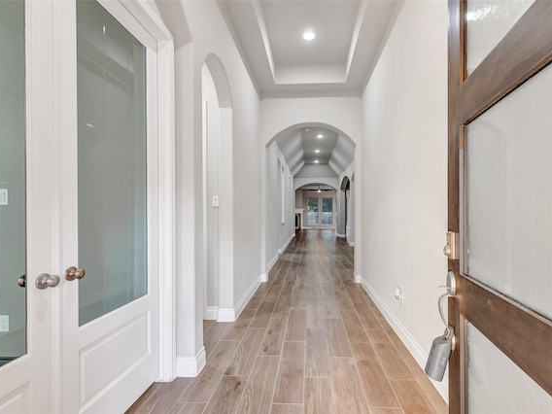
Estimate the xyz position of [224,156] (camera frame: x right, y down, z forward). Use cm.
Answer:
(-52, -51, 293)

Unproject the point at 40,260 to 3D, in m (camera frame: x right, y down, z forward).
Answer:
(-0.89, 0.20, 1.12)

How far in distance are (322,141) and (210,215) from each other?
19.8ft

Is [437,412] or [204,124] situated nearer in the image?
[437,412]

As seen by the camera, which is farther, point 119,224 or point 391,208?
point 391,208

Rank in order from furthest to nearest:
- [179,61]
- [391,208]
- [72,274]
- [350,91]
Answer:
[350,91] > [391,208] > [179,61] > [72,274]

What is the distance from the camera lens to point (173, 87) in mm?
1849

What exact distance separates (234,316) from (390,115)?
255cm

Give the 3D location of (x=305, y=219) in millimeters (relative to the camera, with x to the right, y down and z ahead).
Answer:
(1964, 787, 18445)

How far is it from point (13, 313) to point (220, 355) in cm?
151

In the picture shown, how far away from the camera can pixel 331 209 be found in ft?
61.9

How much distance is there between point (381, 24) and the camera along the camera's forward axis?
280cm

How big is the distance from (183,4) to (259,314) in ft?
9.12

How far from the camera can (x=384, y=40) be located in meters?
2.94

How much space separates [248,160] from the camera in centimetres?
367

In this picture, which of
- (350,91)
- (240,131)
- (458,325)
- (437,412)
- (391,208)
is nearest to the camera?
(458,325)

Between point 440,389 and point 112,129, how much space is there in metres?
2.37

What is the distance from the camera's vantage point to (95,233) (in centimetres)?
141

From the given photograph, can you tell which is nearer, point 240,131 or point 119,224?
point 119,224

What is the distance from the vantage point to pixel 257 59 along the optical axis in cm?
350

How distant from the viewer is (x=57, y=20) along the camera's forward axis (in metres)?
1.18

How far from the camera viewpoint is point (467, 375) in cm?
85

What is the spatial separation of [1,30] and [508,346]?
69.6 inches
